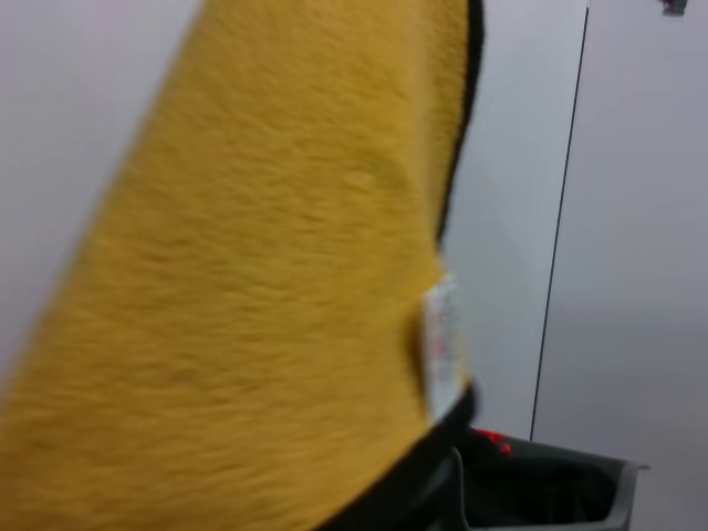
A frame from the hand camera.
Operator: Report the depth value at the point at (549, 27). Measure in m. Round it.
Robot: Roughly 0.89 m from the viewpoint.
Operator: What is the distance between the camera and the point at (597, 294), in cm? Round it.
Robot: The camera is 87 cm from the point at (597, 294).
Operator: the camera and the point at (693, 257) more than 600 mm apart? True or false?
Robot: True.
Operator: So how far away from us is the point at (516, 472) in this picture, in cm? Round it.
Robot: Its depth is about 44 cm.
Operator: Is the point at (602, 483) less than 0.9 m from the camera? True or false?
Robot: True.
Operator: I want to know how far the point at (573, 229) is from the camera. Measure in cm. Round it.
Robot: Its depth is about 91 cm.
